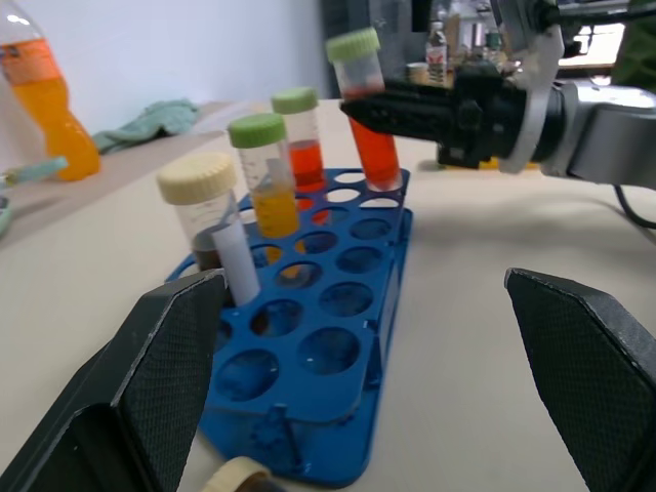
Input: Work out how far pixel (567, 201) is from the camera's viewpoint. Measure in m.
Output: 0.35
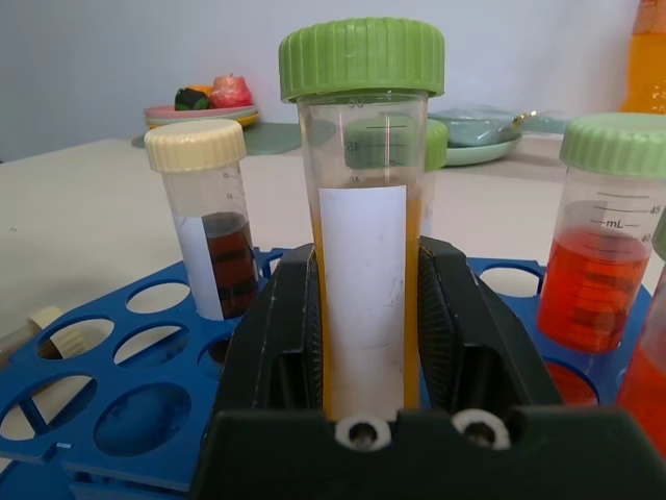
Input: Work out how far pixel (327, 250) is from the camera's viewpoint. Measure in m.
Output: 0.09
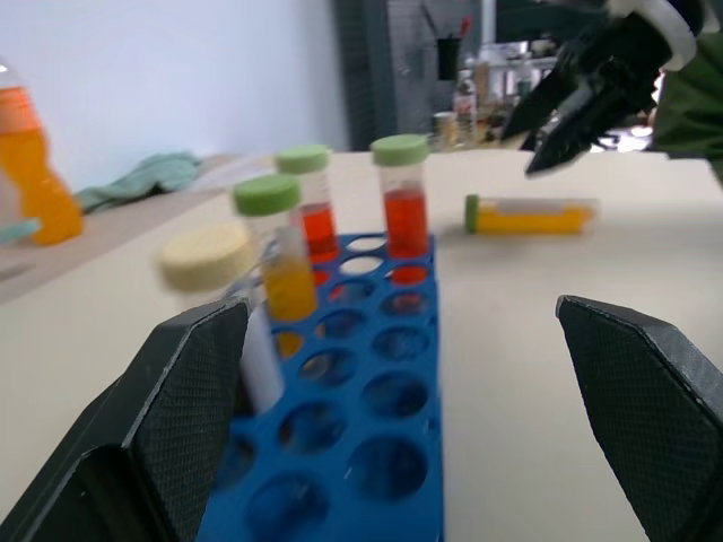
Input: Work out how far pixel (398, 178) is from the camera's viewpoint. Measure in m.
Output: 0.28
